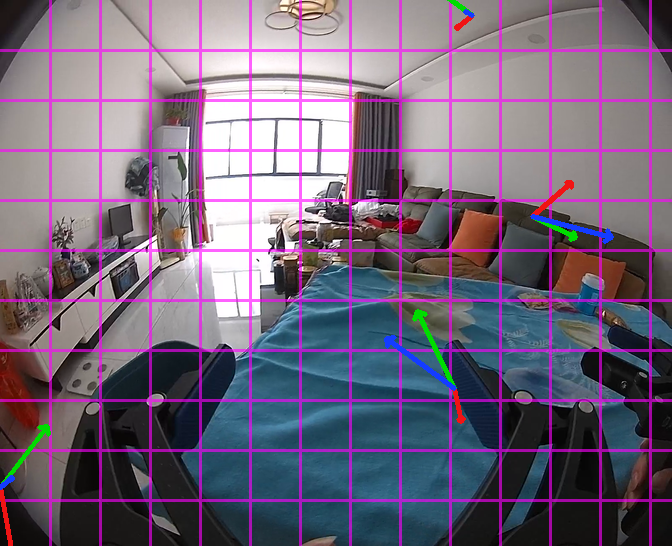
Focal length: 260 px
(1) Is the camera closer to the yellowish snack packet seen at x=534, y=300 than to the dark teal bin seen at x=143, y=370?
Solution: nope
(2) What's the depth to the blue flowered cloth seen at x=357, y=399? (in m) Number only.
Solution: 0.20
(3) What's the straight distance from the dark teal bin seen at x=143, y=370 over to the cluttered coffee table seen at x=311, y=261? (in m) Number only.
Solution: 0.99
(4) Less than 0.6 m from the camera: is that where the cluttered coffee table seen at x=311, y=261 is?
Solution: nope
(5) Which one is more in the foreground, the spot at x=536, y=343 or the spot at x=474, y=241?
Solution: spot at x=536, y=343
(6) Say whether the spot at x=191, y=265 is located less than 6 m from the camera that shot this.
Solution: yep
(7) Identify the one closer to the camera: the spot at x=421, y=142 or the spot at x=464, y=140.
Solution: spot at x=464, y=140
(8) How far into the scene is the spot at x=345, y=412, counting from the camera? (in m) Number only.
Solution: 0.18
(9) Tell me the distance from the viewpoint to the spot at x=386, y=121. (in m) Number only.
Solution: 3.47
